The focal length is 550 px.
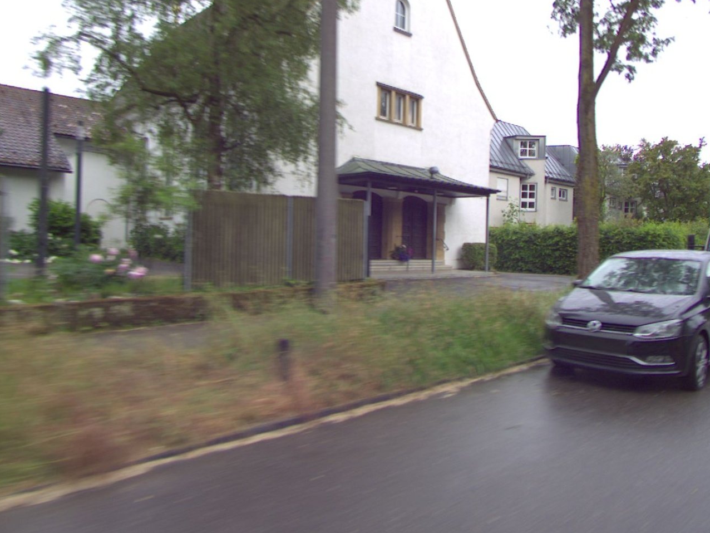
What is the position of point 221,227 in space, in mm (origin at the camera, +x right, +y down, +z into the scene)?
(-2257, -633, 9212)

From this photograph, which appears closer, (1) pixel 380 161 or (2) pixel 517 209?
(1) pixel 380 161

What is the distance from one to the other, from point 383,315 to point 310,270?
3.58 meters

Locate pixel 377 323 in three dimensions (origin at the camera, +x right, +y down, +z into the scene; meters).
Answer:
(0.29, 0.70, 7.21)

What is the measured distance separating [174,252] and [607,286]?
653cm

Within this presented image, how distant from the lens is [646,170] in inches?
1692

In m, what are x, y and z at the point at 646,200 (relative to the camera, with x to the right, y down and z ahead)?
(23.30, -5.07, 44.74)

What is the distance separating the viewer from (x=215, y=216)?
915cm

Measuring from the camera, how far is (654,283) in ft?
26.1

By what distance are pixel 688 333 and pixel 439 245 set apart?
16196 millimetres

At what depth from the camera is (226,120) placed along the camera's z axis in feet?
35.8

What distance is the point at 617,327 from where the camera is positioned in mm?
6061

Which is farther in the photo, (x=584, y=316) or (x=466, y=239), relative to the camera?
(x=466, y=239)

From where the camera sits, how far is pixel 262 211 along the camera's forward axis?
9.77 meters

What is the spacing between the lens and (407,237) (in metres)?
21.3

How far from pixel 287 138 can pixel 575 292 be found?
6.78 meters

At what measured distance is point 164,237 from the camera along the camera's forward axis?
904 centimetres

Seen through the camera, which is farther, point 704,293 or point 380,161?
point 380,161

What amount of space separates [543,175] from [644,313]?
31.0 m

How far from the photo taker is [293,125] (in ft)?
38.4

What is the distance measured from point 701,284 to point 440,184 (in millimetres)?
12897

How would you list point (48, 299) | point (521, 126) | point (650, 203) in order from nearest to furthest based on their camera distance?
point (48, 299) → point (521, 126) → point (650, 203)

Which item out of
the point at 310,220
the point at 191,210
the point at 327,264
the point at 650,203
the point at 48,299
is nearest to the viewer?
the point at 48,299
